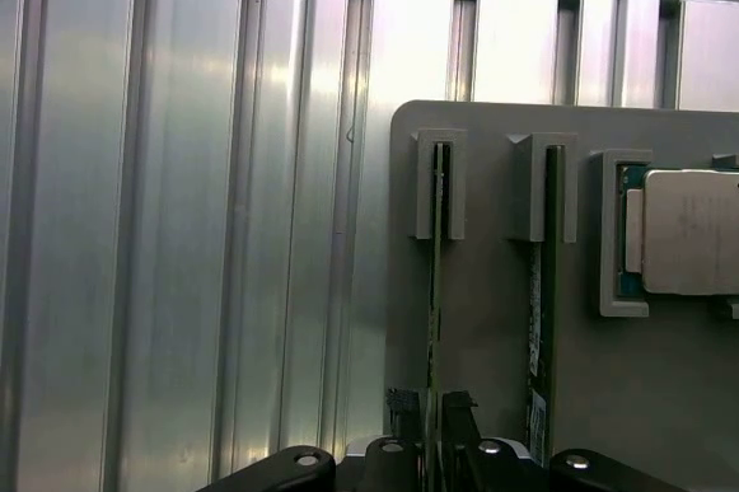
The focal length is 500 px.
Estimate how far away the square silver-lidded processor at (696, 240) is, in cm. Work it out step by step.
True span ≈ 4.3 cm
Endpoints: (695, 295), (698, 171)
Span in pixels = sqrt((698 - 695)^2 + (295 - 171)^2) = 124 px
Depth = focal length * true span / span in pixels = 500 * 4.3 / 124 = 17.3 cm
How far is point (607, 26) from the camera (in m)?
0.192
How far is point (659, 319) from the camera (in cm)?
18.3
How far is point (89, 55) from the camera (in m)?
0.183
